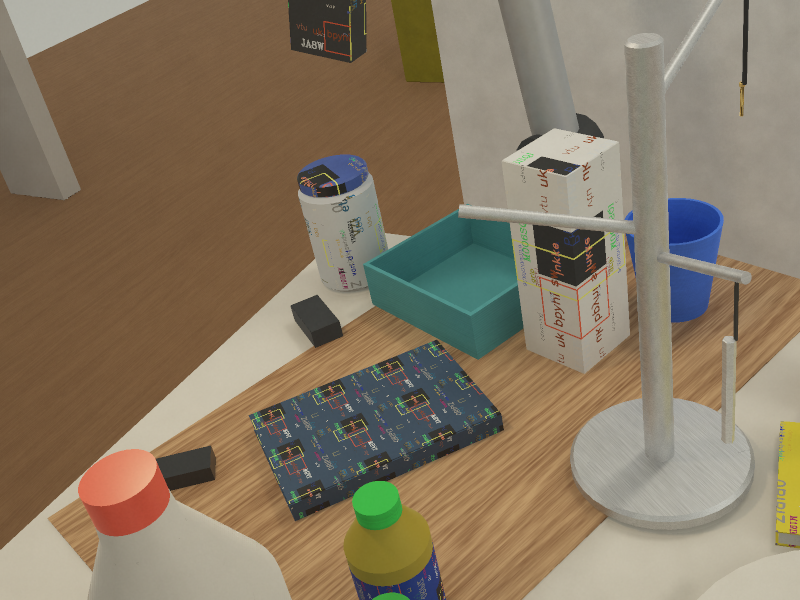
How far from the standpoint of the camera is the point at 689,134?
1.195m

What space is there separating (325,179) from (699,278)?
392 millimetres

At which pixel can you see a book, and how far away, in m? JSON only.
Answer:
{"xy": [372, 427], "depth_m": 0.794}

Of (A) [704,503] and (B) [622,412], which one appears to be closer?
(A) [704,503]

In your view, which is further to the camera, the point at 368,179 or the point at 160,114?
the point at 160,114

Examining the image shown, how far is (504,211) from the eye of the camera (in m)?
0.611

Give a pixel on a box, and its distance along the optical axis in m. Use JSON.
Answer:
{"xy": [569, 261], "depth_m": 0.770}

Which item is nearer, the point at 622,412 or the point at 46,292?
the point at 622,412

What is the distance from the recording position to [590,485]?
0.698 metres

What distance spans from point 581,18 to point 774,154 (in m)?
0.300

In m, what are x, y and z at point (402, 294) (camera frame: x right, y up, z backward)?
(0.003, 0.006, -0.933)

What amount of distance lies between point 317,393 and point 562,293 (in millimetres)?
243

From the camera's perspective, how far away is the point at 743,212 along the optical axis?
121.8 cm

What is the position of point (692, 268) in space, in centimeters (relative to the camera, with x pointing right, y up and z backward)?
(18.3, 2.0, -57.0)

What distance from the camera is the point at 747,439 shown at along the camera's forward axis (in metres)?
0.710

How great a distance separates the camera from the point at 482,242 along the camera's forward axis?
3.432 feet

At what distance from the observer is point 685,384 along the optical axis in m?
0.795

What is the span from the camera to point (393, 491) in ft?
1.898

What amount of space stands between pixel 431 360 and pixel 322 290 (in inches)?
9.02
